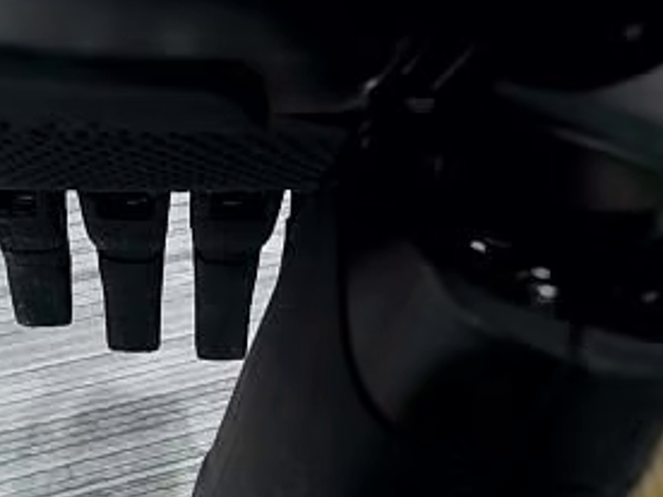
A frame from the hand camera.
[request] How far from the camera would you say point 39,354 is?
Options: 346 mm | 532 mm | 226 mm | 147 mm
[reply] 532 mm
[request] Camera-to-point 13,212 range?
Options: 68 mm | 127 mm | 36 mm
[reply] 127 mm
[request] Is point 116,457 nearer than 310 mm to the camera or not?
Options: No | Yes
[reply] No
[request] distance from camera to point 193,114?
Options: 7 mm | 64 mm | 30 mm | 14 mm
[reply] 64 mm
